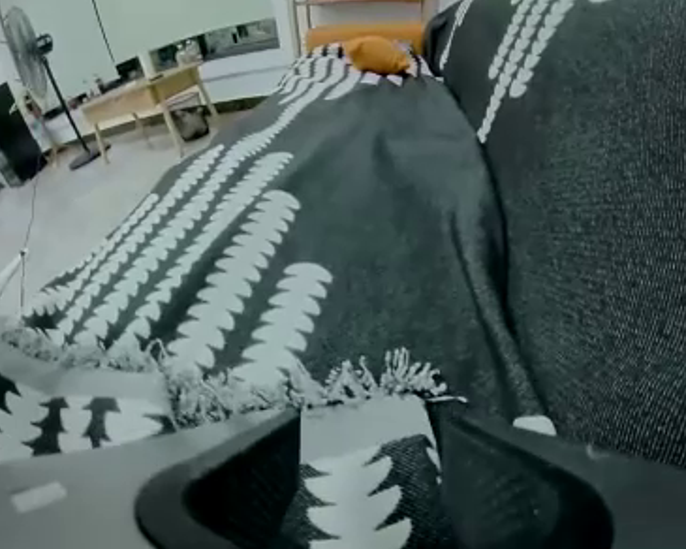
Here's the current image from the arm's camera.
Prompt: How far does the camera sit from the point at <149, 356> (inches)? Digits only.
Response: 8

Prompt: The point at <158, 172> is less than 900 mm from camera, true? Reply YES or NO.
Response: NO

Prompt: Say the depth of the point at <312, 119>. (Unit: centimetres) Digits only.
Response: 50

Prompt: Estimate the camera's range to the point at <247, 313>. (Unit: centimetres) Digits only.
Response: 23

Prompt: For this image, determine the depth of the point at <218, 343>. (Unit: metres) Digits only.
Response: 0.21

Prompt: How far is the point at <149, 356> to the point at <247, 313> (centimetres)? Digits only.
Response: 8

